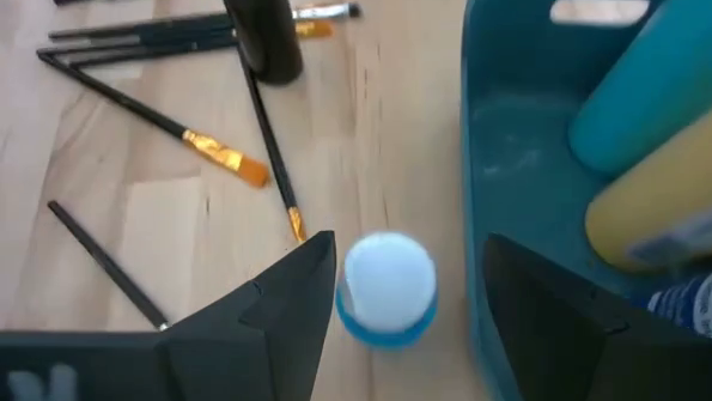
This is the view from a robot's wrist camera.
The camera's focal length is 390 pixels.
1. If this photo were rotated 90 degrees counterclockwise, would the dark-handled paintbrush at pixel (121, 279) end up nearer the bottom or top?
bottom
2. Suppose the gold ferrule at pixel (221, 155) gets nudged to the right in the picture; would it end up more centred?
yes
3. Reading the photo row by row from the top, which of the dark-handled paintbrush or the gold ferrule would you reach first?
the gold ferrule
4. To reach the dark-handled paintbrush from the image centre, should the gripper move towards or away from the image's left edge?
towards
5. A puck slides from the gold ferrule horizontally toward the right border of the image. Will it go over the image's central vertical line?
yes
